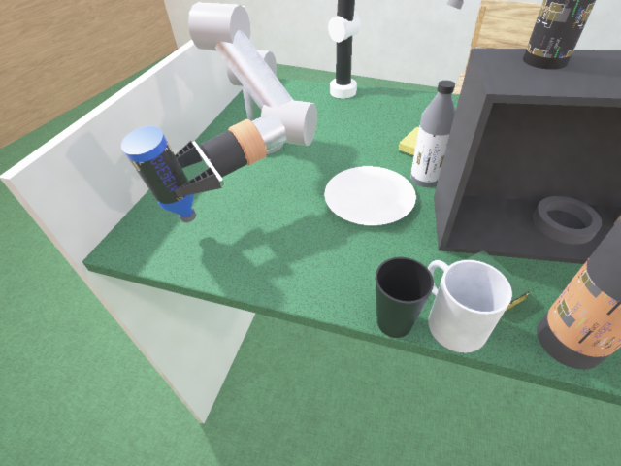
- camera depth of the plate @ column 370, row 195: 79.4 centimetres.
- which nearer the mug @ column 472, row 293 or the bottle @ column 434, row 136: The mug.
- the cup @ column 402, row 286 depth value: 56.6 centimetres.
- camera depth of the surface at column 522, row 8: 196.8 centimetres.
- range the plate @ column 370, row 195 to the cup @ column 402, row 286: 28.1 centimetres.
